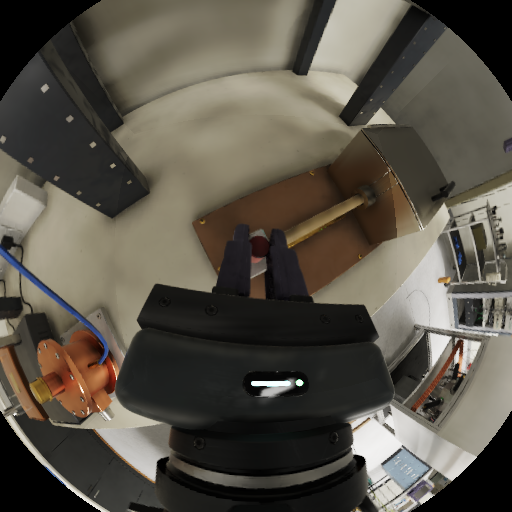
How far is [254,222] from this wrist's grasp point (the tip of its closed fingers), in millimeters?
98

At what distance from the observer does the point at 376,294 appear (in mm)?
264

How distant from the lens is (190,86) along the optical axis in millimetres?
286

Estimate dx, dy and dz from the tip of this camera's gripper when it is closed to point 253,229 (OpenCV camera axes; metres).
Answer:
(-0.005, -0.023, 0.091)

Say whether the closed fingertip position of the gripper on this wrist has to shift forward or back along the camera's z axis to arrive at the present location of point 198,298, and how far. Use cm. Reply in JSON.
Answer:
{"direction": "back", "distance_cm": 9.0}

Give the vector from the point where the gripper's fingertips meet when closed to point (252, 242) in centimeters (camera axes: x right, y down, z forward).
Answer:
(-0.4, 0.3, -1.6)

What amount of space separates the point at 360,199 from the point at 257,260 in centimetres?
17.0

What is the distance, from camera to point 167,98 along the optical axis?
275 millimetres

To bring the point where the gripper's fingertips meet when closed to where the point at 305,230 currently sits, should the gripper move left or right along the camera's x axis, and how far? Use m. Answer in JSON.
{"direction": "right", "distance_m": 0.053}

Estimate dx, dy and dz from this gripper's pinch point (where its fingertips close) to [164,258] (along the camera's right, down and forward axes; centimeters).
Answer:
(-13.3, 1.7, 8.2)

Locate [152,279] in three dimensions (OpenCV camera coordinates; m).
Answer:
(-0.150, 0.034, 0.230)

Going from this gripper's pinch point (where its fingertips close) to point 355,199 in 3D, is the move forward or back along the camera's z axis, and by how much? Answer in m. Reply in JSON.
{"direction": "forward", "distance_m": 0.053}

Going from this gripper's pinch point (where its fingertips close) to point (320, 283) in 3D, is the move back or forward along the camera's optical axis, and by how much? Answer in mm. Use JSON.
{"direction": "forward", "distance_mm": 92}

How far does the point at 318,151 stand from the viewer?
28.8 centimetres

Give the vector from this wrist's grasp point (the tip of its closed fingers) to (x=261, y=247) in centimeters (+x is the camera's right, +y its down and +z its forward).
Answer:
(0.3, 0.6, -1.5)

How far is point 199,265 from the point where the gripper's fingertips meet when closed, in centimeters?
12.1

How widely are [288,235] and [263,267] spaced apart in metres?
0.045

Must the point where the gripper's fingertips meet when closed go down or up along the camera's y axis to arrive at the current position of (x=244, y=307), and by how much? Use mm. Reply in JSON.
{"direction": "down", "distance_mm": 32}

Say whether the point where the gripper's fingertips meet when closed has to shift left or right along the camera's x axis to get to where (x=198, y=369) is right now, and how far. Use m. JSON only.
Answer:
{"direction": "left", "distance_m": 0.018}
